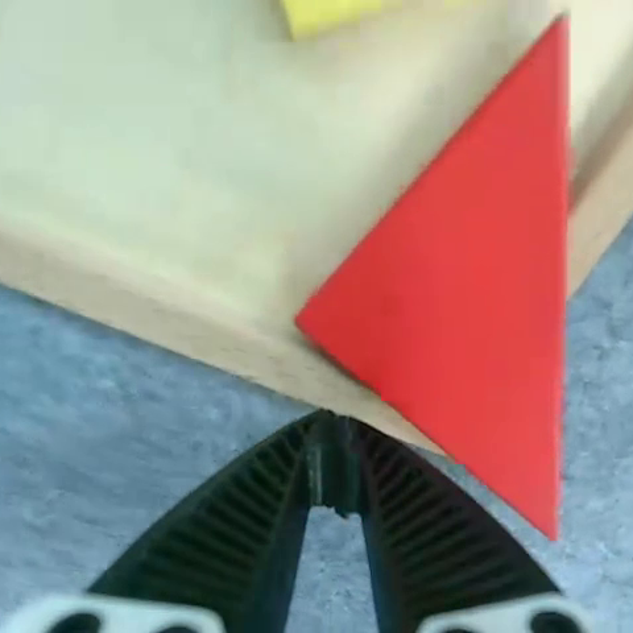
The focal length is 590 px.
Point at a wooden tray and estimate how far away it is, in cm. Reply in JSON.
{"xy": [162, 168], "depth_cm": 10.4}
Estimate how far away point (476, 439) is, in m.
0.11
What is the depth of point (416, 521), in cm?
9.2
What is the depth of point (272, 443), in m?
0.11
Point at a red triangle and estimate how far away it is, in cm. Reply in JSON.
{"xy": [443, 310], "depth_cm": 10.5}
